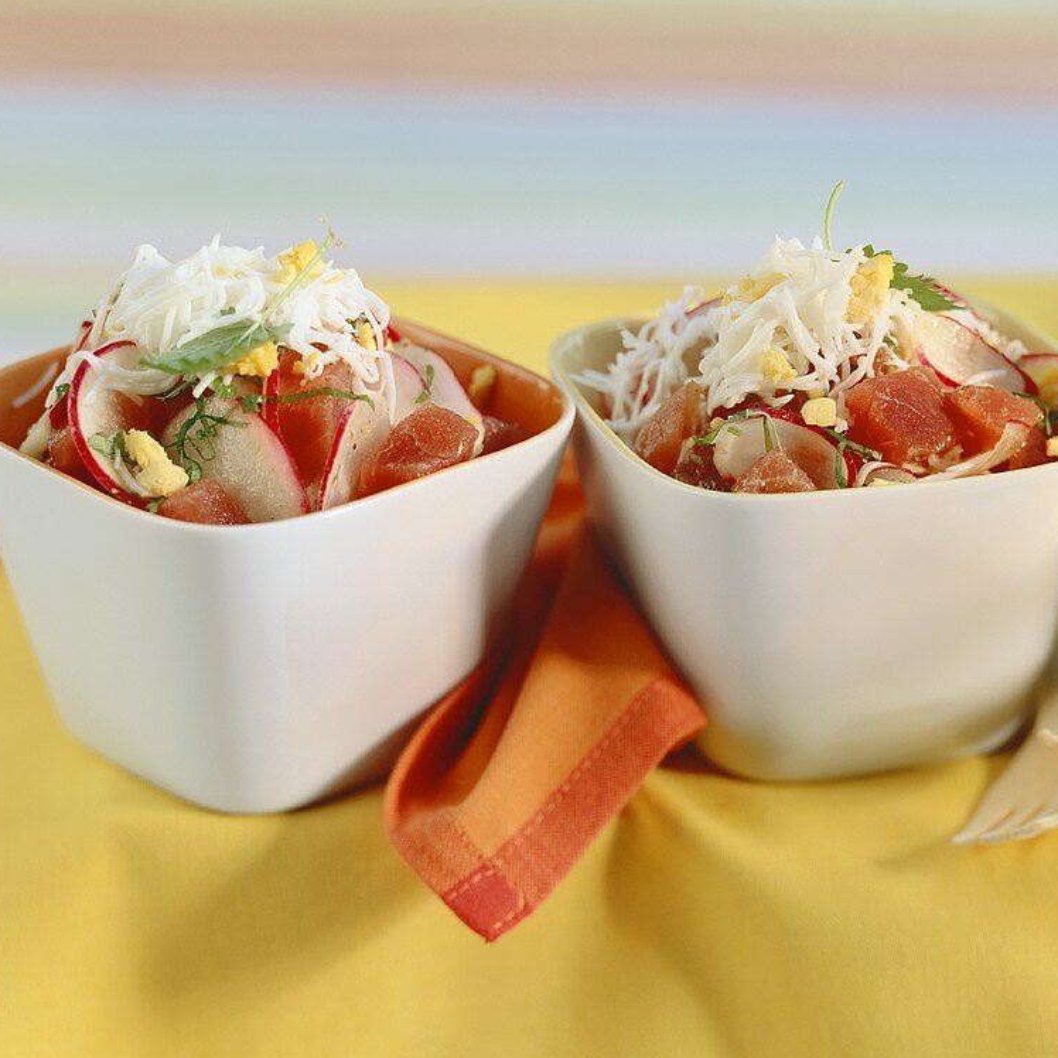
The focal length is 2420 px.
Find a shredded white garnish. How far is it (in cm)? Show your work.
Pixel: (232, 301)
Edge pixels: (92, 320), (388, 314)
Span in pixels = √((388 − 92)² + (320 − 314)²) = 296 px
Actual span ≈ 5.7 cm
Depth = focal length × actual span ÷ span in pixels = 2420 × 5.7 ÷ 296 = 46.6 cm
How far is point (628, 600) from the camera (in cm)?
50.1
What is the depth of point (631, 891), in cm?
46.4
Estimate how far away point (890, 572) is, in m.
0.45
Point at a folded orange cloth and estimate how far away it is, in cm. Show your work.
Pixel: (538, 736)
Edge pixels: (453, 908), (611, 573)
Span in pixels = √((611 − 453)² + (908 − 573)²) = 370 px
Actual span ≈ 7.2 cm
Depth = focal length × actual span ÷ span in pixels = 2420 × 7.2 ÷ 370 = 47.1 cm
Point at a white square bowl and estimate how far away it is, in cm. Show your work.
Pixel: (262, 600)
Edge pixels: (28, 620), (518, 577)
Span in pixels = √((518 − 28)² + (620 − 577)²) = 492 px
Actual span ≈ 9.3 cm
Depth = focal length × actual span ÷ span in pixels = 2420 × 9.3 ÷ 492 = 45.7 cm
